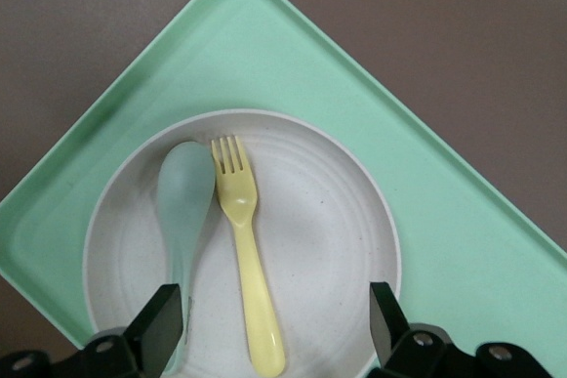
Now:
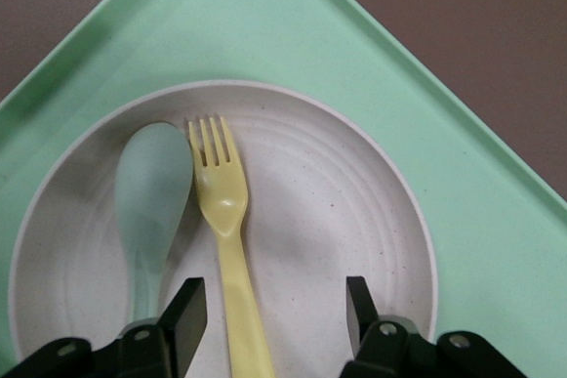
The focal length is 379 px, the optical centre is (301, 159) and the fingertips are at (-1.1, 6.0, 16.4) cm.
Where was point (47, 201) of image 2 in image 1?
[107, 202]
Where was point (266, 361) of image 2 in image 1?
[274, 325]
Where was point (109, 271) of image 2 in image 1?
[152, 254]
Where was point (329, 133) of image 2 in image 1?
[318, 147]
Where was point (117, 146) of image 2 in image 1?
[157, 159]
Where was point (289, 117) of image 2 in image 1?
[287, 135]
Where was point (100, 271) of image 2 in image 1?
[145, 254]
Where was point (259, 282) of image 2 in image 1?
[266, 261]
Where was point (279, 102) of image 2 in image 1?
[279, 124]
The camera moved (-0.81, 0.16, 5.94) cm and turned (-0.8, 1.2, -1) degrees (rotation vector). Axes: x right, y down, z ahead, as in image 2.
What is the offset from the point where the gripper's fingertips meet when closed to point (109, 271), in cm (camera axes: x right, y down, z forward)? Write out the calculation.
Same point in image 1: (152, 254)
Lens distortion: small
With the camera's turn undone = (152, 254) rotated by (0.8, -1.2, 1) degrees = (142, 246)
Disparity in x = 142 - 109 = 33 px
Pixels from centre = 142 - 301 = -159 px
Depth = (focal length · move right - pixels from centre · move ahead) / disparity = (379 · (-0.81) - (-159) · 5.94) / 33 = (-306.99 - (-944.46)) / 33 = 637.47 / 33 = 19.3 cm
Right of the camera = (x - centre x) · depth / focal length = (109 - 301) · 19.3 / 379 = -9.8 cm
Down from the camera = (y - centre y) · depth / focal length = (271 - 159) · 19.3 / 379 = 5.7 cm
Offset = (right, down, depth) - fingertips = (-9.8, 5.7, 19.3) - (-1.1, 6.0, 16.4) = (-8.7, -0.3, 2.9) cm
Between the fingers? no
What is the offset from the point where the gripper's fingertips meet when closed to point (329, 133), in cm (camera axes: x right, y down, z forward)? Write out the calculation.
Same point in image 1: (318, 147)
Lens distortion: small
With the camera's turn undone = (318, 147) rotated by (0.8, -1.2, 1) degrees = (310, 142)
Disparity in x = 310 - 329 = -19 px
Pixels from centre = 310 - 301 = 9 px
Depth = (focal length · move right - pixels from centre · move ahead) / disparity = (379 · (-0.81) - 9 · 5.94) / (-19) = (-306.99 - 53.46) / (-19) = -360.45 / (-19) = 19.0 cm
Right of the camera = (x - centre x) · depth / focal length = (329 - 301) · 19.0 / 379 = 1.4 cm
Down from the camera = (y - centre y) · depth / focal length = (133 - 159) · 19.0 / 379 = -1.3 cm
Offset = (right, down, depth) - fingertips = (1.4, -1.3, 19.0) - (-1.1, 6.0, 16.4) = (2.5, -7.3, 2.6) cm
Between the fingers? no
